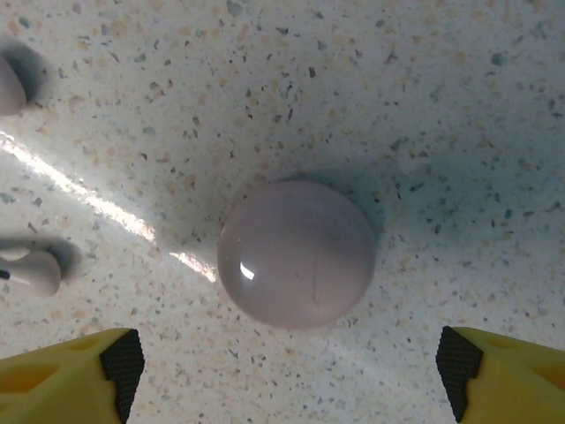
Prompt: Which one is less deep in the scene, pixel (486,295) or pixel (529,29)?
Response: pixel (529,29)

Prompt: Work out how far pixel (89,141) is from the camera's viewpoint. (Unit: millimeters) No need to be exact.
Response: 107 mm

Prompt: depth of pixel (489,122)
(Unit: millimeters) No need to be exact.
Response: 107 mm

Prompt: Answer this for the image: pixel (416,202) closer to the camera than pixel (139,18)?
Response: no

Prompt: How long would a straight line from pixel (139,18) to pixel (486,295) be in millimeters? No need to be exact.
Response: 149 mm

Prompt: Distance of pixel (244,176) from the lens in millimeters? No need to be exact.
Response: 112 mm

